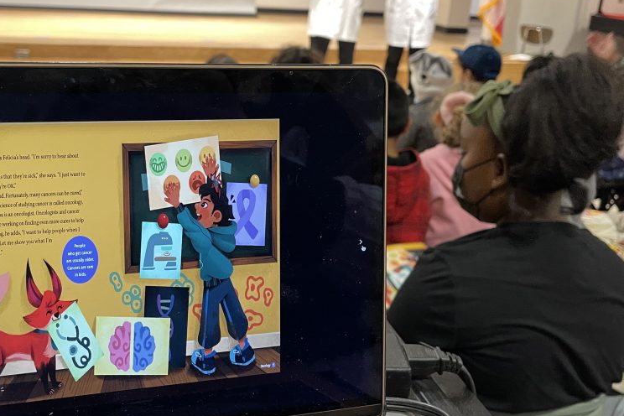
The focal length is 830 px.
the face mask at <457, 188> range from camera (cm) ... 112.2
